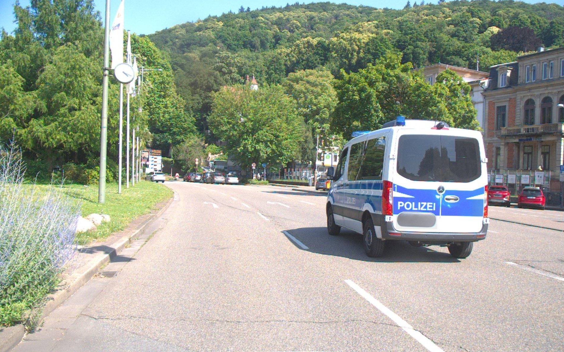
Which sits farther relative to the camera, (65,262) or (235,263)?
(235,263)

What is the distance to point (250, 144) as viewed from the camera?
227 ft

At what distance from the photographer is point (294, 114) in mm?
77250

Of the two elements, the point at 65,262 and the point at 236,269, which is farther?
the point at 236,269

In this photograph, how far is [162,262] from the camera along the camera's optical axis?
8.18m

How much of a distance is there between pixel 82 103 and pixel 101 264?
32.0m

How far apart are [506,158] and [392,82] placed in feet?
66.2

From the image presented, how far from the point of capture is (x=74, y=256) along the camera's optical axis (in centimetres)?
500

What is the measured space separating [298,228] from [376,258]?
183 inches

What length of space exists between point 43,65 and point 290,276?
35.5m

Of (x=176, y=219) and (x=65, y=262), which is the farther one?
(x=176, y=219)

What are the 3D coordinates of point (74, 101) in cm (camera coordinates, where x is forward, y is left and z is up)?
(3278, 1401, 477)

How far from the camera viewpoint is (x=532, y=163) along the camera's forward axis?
46980 millimetres

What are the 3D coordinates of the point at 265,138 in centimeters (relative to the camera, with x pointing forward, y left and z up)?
(6906, 237, 515)

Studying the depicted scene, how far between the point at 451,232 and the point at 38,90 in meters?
36.2

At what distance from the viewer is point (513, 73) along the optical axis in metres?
50.3

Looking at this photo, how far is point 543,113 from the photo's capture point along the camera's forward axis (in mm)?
50355

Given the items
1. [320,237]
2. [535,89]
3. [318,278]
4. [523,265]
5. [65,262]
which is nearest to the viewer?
[65,262]

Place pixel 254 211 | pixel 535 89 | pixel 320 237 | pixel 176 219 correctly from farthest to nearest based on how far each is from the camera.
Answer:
1. pixel 535 89
2. pixel 254 211
3. pixel 176 219
4. pixel 320 237

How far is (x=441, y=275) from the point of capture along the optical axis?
744 centimetres

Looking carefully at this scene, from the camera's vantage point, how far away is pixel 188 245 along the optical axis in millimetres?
10090

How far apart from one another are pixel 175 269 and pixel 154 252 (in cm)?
173

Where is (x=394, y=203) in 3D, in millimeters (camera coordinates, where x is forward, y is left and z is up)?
(7965, -1861, -438)
